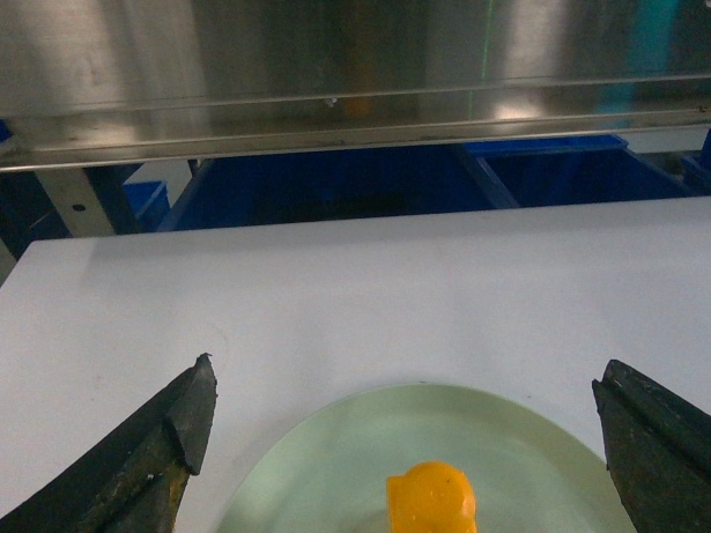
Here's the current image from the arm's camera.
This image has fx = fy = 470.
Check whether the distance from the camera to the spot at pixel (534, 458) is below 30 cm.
yes
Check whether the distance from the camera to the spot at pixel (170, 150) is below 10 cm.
no
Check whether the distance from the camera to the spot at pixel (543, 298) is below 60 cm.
yes
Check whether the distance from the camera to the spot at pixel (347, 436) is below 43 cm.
yes
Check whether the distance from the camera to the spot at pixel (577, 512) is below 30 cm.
yes
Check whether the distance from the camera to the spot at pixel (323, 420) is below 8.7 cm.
no
